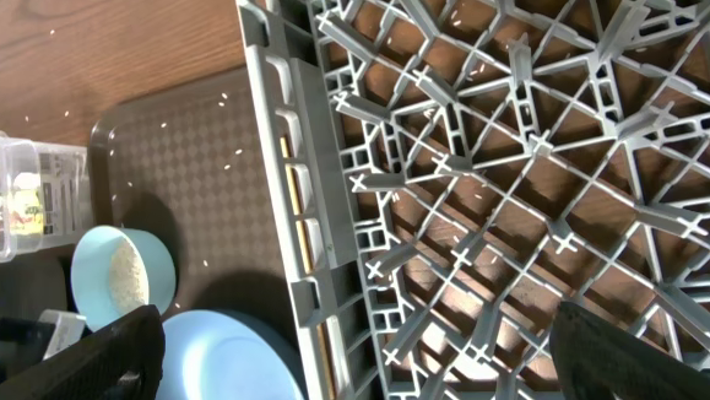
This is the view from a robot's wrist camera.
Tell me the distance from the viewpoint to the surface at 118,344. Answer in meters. The camera is 0.075 m from the surface at 118,344.
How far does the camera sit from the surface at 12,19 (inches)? Approximately 21.3 in.
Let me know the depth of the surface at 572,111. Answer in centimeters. 26.3 cm, roughly.
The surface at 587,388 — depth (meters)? It's 0.078 m away.
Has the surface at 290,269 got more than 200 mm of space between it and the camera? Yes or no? yes
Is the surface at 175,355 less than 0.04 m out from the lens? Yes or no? no
